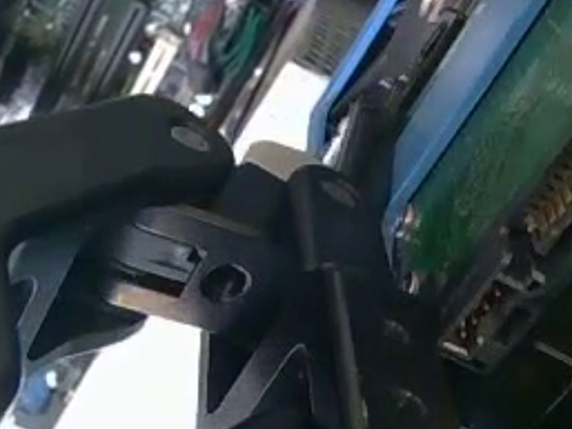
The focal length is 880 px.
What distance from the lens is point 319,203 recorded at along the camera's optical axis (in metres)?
0.109

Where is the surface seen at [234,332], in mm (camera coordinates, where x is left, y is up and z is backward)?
(6, -14, -108)

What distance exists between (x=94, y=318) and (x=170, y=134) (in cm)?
2.3

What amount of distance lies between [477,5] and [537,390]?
59 millimetres

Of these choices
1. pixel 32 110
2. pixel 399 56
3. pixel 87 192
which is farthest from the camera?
pixel 32 110

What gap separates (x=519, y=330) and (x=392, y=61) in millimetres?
68

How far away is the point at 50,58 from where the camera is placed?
1.522 ft

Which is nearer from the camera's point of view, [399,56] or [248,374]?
[248,374]

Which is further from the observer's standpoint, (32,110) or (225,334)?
(32,110)

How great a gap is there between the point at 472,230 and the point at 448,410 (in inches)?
1.13

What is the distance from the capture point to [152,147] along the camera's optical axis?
10.3cm

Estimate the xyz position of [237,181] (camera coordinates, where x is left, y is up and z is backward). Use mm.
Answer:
(6, 4, -113)

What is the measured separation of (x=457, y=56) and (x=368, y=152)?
0.067ft

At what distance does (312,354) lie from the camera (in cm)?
8.9

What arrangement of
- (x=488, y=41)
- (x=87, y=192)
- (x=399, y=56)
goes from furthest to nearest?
(x=399, y=56), (x=488, y=41), (x=87, y=192)

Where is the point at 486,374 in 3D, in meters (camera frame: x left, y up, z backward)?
(-0.024, -0.020, -0.105)

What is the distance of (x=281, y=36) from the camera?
379mm

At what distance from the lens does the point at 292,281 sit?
10.2cm

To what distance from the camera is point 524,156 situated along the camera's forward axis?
9.9 centimetres

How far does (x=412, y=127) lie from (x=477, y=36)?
0.057 ft

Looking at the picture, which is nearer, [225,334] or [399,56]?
[225,334]

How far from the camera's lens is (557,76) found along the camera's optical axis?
3.90 inches

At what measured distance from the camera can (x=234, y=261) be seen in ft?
0.343
